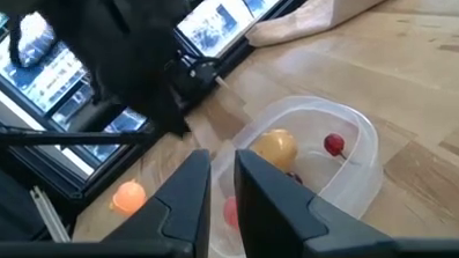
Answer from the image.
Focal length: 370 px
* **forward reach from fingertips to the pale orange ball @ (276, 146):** 238 mm
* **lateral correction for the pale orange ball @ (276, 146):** right
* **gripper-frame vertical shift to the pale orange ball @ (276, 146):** down 119 mm
